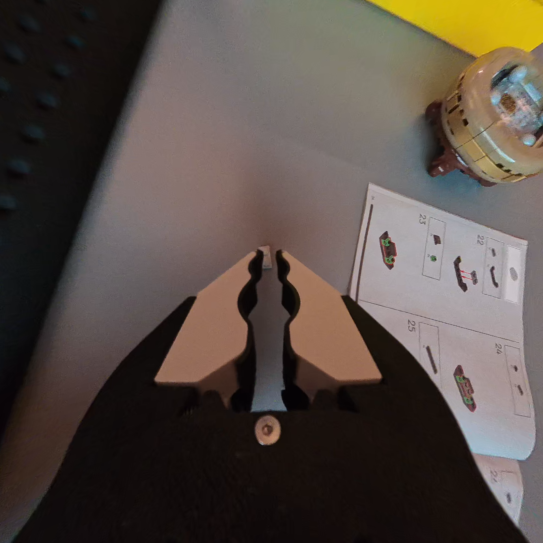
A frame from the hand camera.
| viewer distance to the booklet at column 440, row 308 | 19 cm |
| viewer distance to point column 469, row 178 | 22 cm |
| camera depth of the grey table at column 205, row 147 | 17 cm |
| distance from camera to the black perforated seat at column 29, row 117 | 13 cm |
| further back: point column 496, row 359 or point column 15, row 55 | point column 496, row 359 |
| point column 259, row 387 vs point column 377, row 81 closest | point column 259, row 387 |
